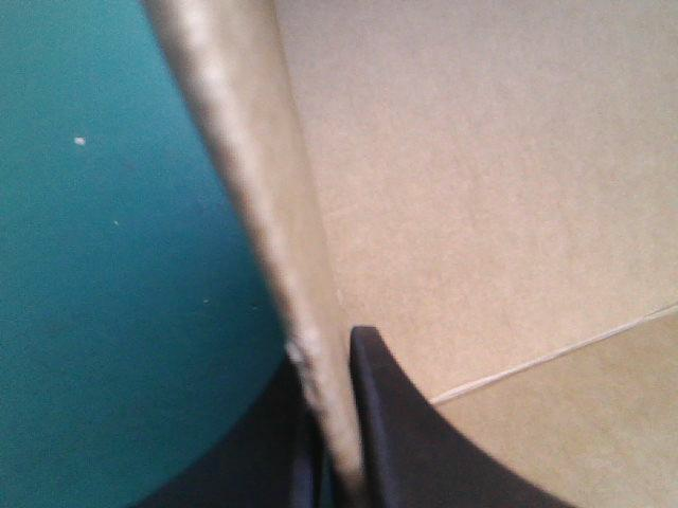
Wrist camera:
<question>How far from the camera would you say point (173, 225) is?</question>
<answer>About 22.1 centimetres.</answer>
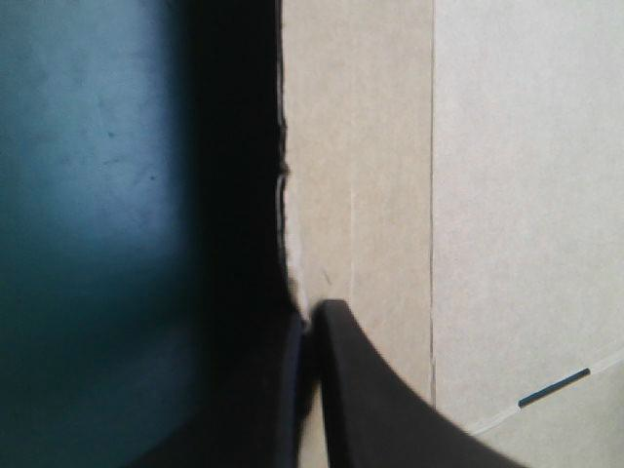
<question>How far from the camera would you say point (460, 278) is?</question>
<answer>About 19.9 centimetres.</answer>
